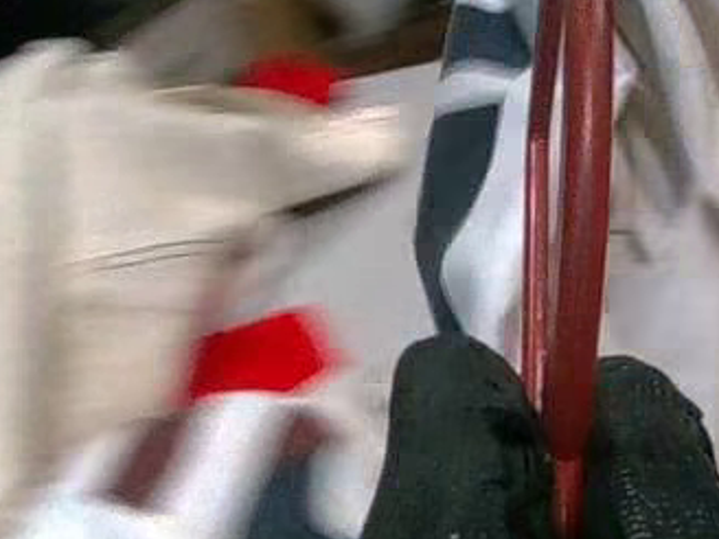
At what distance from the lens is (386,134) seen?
535 millimetres

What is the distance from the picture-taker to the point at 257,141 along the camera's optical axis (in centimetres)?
47.6

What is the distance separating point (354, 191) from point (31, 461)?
262 mm

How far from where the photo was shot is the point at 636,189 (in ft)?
0.707

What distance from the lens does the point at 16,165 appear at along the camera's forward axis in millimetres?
409

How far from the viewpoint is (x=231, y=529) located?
0.702 ft

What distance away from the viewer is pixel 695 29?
0.206 meters

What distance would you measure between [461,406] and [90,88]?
44.5 centimetres

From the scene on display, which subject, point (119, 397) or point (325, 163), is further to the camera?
point (325, 163)

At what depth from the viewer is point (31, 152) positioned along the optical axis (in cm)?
41.7

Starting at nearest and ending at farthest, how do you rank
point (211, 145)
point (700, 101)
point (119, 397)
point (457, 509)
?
point (457, 509) → point (700, 101) → point (119, 397) → point (211, 145)

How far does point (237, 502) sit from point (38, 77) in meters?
0.333

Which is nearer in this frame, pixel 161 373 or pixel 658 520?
pixel 658 520

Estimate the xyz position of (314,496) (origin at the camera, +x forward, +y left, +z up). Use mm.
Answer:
(224, 11, -58)

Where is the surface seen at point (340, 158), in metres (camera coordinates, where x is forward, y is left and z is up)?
(0.504, 0.009, 0.061)

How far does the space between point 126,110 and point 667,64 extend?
1.036ft

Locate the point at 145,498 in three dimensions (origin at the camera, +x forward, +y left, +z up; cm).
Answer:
(22.9, 5.3, -5.8)

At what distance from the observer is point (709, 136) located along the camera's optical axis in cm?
20.9

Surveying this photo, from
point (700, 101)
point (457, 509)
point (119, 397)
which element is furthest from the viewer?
point (119, 397)

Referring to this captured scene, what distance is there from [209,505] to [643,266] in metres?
0.122

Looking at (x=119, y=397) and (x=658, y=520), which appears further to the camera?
(x=119, y=397)

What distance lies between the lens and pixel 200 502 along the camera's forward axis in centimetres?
22.4

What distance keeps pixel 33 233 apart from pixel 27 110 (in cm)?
9.0
